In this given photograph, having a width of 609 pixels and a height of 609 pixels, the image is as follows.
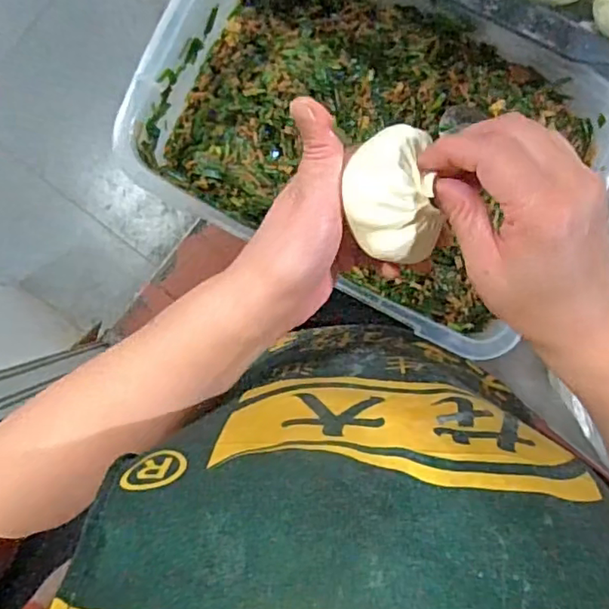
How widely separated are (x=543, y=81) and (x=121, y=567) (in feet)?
1.487

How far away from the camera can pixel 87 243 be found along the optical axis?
1547 millimetres

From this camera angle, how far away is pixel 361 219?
301 millimetres

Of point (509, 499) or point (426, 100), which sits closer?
point (509, 499)

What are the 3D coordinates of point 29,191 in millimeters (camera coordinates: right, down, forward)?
(-696, -289, 1550)

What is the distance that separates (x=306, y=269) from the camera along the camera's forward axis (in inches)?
11.72

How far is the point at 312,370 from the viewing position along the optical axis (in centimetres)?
34.8

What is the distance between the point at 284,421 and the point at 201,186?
272 millimetres

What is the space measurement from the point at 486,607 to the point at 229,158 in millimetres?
418

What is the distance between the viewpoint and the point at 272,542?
205 mm

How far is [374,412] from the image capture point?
0.285 meters

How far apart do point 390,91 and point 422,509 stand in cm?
39.2

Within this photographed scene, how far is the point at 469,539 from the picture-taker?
21.8 centimetres

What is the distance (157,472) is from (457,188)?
19.1 centimetres

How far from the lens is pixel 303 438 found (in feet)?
0.850

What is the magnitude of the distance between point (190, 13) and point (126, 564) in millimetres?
392

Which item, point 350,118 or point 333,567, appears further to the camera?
point 350,118

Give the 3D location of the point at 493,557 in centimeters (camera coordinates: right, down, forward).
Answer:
(7.2, 9.6, 21.1)

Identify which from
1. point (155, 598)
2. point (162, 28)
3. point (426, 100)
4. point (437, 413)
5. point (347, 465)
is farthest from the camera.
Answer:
point (426, 100)

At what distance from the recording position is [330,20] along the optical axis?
0.506m

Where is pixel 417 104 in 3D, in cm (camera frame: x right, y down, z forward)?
(10.0, -17.6, 49.9)

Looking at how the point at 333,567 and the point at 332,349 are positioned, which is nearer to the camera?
the point at 333,567

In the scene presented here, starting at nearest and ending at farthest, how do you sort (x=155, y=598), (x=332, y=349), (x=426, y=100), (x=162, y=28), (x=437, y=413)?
(x=155, y=598) → (x=437, y=413) → (x=332, y=349) → (x=162, y=28) → (x=426, y=100)
